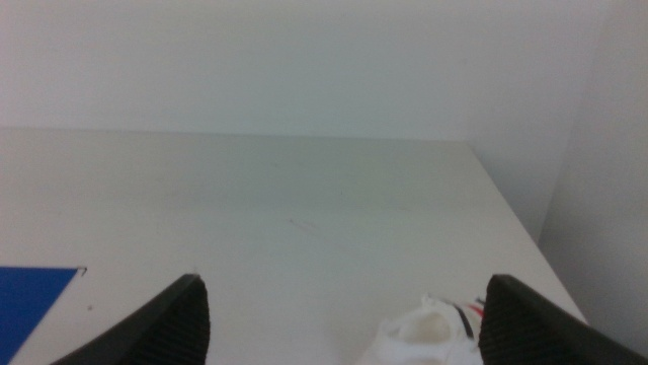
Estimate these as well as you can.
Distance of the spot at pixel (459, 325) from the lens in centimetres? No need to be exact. 25
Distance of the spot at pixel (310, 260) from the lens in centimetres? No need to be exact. 40
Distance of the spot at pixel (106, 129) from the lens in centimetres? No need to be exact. 66
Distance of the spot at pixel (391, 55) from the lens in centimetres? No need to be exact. 60
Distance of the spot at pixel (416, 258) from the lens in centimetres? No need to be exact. 41
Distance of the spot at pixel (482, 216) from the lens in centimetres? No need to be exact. 48
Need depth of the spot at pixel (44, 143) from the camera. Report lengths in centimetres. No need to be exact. 64
